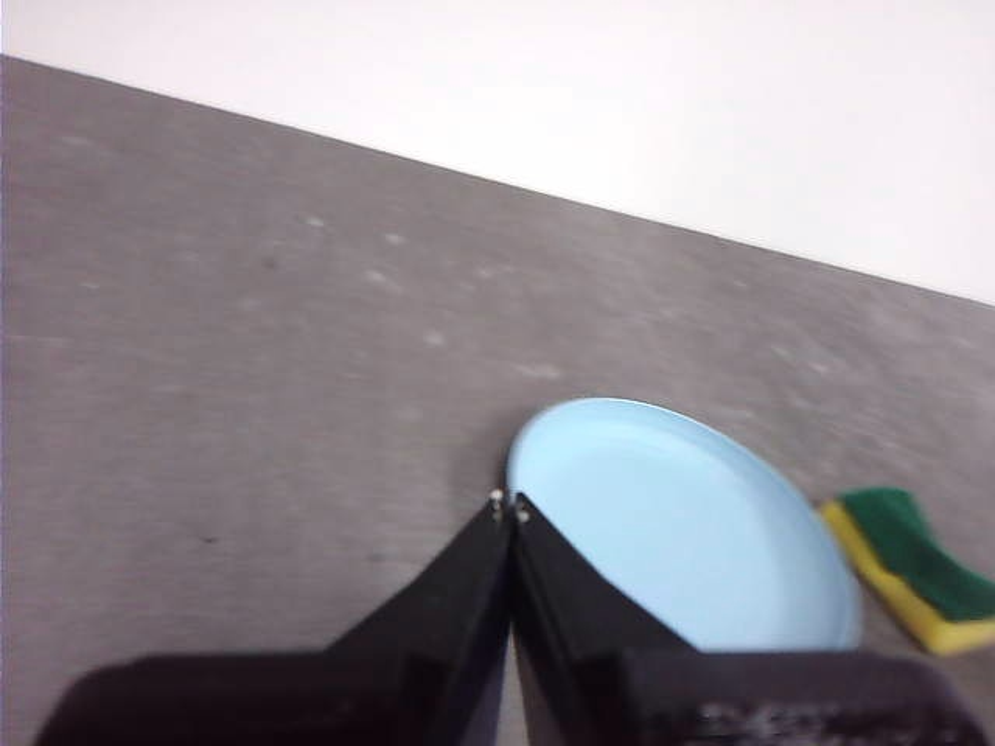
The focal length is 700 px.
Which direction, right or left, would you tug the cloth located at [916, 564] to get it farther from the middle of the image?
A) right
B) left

A) right

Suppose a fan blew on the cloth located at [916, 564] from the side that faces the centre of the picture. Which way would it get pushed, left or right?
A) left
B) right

B) right

